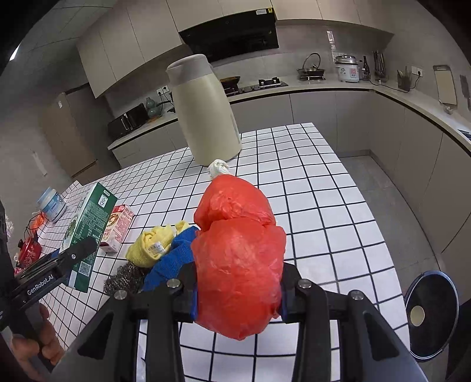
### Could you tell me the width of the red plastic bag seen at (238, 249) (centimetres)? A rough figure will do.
5 cm

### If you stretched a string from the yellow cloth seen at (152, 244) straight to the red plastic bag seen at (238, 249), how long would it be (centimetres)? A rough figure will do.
17 cm

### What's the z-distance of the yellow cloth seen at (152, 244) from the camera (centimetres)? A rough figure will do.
21 cm

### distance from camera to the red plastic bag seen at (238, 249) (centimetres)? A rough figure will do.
8 cm

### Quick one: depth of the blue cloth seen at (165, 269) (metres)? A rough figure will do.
0.19 m

